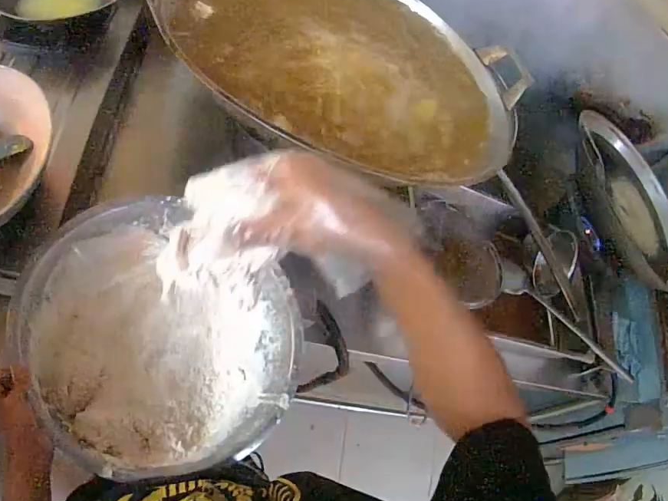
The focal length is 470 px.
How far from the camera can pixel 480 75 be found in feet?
2.642

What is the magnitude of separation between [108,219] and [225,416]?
1.067 feet

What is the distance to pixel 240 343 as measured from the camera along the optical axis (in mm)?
689

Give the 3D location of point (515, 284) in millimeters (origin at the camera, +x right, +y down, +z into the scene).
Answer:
(406, 63, 983)

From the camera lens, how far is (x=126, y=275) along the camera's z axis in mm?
637

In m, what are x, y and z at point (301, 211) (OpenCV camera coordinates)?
(-0.023, -0.028, 0.348)

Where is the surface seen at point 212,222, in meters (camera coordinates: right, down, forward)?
(-0.098, -0.024, 0.376)

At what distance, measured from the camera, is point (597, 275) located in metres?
1.090

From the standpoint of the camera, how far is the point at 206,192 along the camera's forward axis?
374mm

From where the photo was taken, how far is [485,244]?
3.216ft

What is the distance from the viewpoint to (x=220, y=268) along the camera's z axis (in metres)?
0.391

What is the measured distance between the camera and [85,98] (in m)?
0.678

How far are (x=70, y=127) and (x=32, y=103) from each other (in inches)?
4.40

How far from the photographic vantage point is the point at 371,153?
593 millimetres
